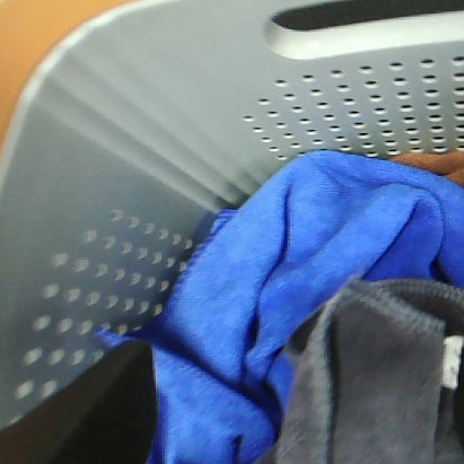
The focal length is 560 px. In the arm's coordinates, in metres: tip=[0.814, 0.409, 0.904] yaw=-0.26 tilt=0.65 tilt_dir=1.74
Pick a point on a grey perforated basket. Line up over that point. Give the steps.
Grey perforated basket: pixel (158, 133)
Where the gripper would land: (330, 375)
Gap right in the image ≈ -0.073 m
Gap up in the image ≈ 0.086 m
Image right, in the arm's axes = (cos(yaw), sin(yaw)) = (cos(-0.26), sin(-0.26)) = (0.966, -0.257)
Image up, in the arm's axes = (-sin(yaw), cos(yaw)) = (0.257, 0.966)
Move = gap right × image right + gap up × image up = -0.073 × (0.966, -0.257) + 0.086 × (0.257, 0.966) = (-0.048, 0.102) m
Target = tip + move = (0.814, 0.409) + (-0.048, 0.102) = (0.766, 0.511) m
Length of the move = √((-0.048)² + 0.102²) = 0.113 m
Lined up before the move (within 0.02 m)? 0.113 ≥ 0.02, so no
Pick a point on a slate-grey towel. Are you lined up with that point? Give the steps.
Slate-grey towel: pixel (378, 420)
Where the gripper would land: (330, 375)
Gap right in the image ≈ 0.011 m
Gap up in the image ≈ -0.011 m
Image right, in the arm's axes = (cos(yaw), sin(yaw)) = (cos(-0.26), sin(-0.26)) = (0.966, -0.257)
Image up, in the arm's axes = (-sin(yaw), cos(yaw)) = (0.257, 0.966)
Move = gap right × image right + gap up × image up = 0.011 × (0.966, -0.257) + (-0.011) × (0.257, 0.966) = (0.008, -0.013) m
Target = tip + move = (0.814, 0.409) + (0.008, -0.013) = (0.822, 0.396) m
Length of the move = √(0.008² + (-0.013)²) = 0.015 m
Lined up (within 0.02 m)? 0.015 < 0.02, so yes
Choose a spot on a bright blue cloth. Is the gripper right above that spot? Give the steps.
Bright blue cloth: pixel (318, 246)
Where the gripper would land: (330, 375)
Gap right in the image ≈ -0.021 m
Gap up in the image ≈ 0.048 m
Image right, in the arm's axes = (cos(yaw), sin(yaw)) = (cos(-0.26), sin(-0.26)) = (0.966, -0.257)
Image up, in the arm's axes = (-sin(yaw), cos(yaw)) = (0.257, 0.966)
Move = gap right × image right + gap up × image up = -0.021 × (0.966, -0.257) + 0.048 × (0.257, 0.966) = (-0.008, 0.052) m
Target = tip + move = (0.814, 0.409) + (-0.008, 0.052) = (0.806, 0.461) m
Length of the move = √((-0.008)² + 0.052²) = 0.053 m
Lined up (within 0.02 m)? 0.053 ≥ 0.02, so no
